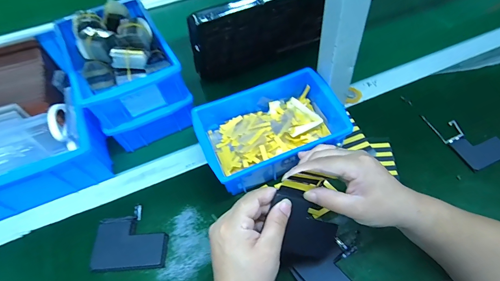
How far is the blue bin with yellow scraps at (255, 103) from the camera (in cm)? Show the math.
Edges: (205, 158), (339, 100)
Real size ≈ 21.9 cm
Size in pixels = √((339 − 205)² + (158 − 100)²) = 146 px
Focal length ≈ 290 px
Depth = focal length × real size / size in pixels = 290 × 21.9 / 146 = 43.5 cm
